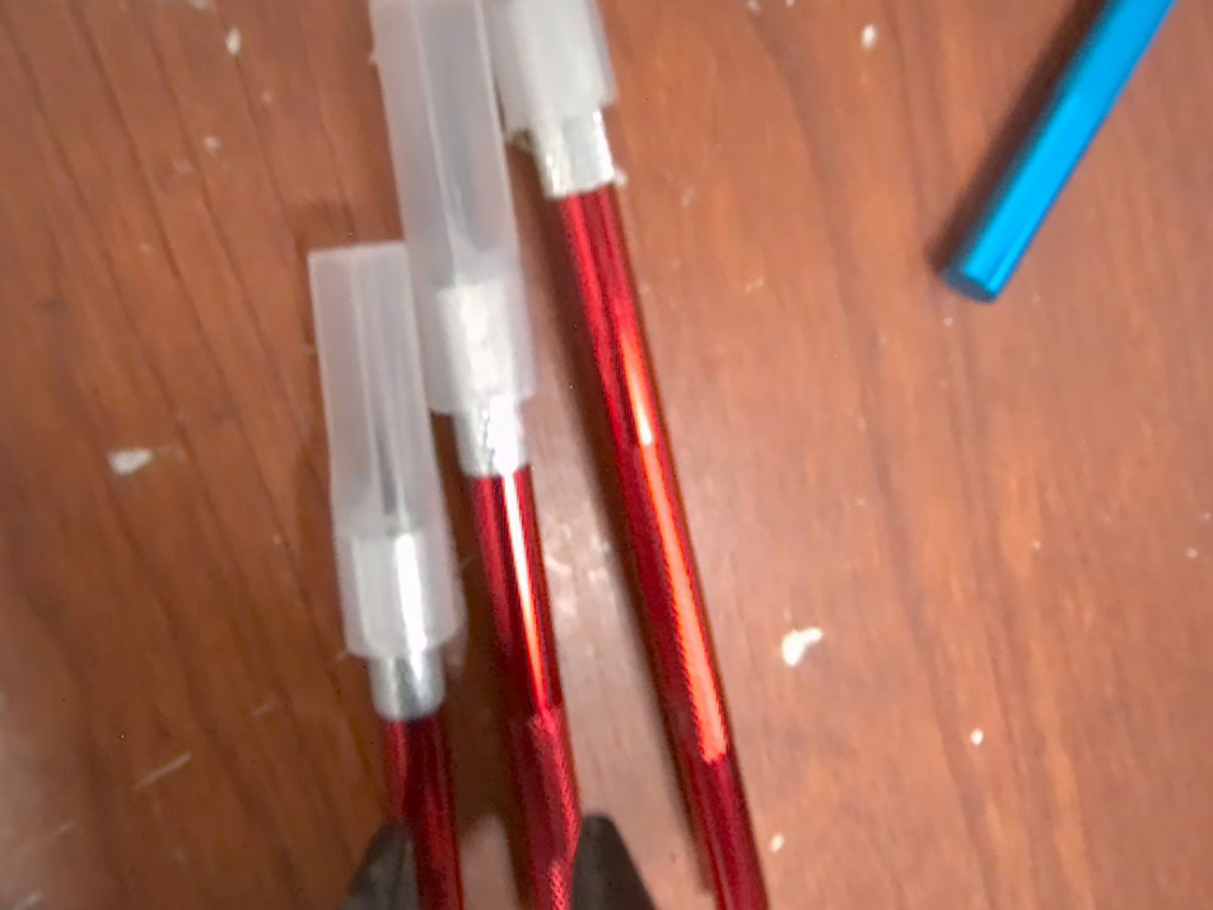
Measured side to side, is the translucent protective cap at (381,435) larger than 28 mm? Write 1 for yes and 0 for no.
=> 0
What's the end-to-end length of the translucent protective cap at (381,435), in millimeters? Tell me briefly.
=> I'd guess 50 mm.
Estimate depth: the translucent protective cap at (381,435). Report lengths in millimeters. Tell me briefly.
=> 95 mm from the camera.
